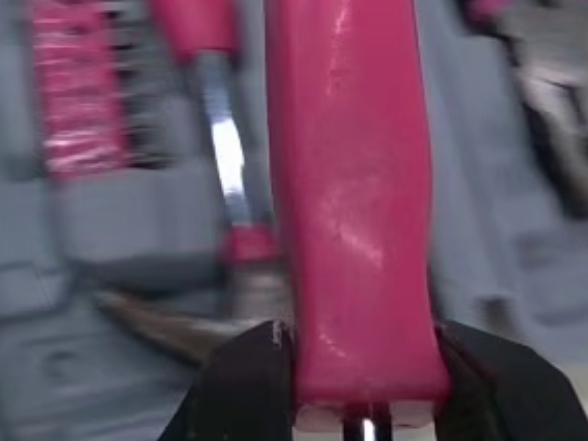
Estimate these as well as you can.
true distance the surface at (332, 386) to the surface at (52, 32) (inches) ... 5.1
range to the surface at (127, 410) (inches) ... 6.6
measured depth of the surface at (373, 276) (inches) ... 3.6
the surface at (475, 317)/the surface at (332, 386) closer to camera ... surface at (332, 386)
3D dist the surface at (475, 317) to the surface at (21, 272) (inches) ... 3.9
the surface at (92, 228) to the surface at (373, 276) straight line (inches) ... 3.8
